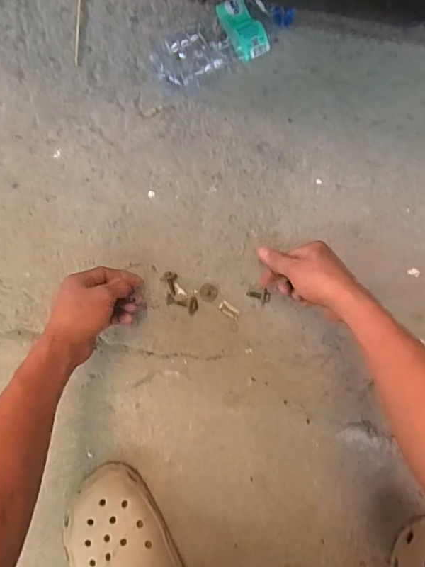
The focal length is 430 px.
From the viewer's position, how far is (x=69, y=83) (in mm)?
633

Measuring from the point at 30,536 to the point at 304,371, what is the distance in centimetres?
40.3

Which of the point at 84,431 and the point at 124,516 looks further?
the point at 84,431

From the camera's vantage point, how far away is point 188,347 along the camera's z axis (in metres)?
0.58

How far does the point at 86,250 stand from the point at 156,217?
0.11 meters

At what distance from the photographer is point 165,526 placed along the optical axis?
0.54 metres

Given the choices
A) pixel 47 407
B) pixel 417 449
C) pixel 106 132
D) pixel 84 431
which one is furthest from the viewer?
pixel 106 132

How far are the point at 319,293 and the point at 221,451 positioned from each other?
0.25 meters

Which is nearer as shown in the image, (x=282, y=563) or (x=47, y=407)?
(x=47, y=407)

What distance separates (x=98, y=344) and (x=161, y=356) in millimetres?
86

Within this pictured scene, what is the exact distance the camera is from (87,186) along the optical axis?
23.96 inches

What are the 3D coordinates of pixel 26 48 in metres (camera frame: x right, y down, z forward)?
(-0.277, -0.350, 0.641)

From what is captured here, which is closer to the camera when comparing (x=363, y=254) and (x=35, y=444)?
(x=35, y=444)

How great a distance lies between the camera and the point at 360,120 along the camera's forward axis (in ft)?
2.05

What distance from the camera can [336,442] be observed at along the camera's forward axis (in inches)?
22.15

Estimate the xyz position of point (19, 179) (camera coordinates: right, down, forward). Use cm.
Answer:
(-27.3, -14.7, 61.0)

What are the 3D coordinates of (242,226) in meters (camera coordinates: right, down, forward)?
(0.042, -0.079, 0.600)

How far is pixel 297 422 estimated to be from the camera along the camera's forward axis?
565 millimetres

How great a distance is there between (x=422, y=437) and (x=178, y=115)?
50.8 centimetres

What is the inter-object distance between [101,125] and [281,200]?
27.9 centimetres

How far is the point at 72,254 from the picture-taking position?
1.948 feet

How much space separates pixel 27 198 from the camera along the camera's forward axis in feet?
1.99

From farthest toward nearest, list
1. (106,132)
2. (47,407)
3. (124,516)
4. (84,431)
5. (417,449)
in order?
(106,132) > (84,431) > (124,516) > (47,407) > (417,449)
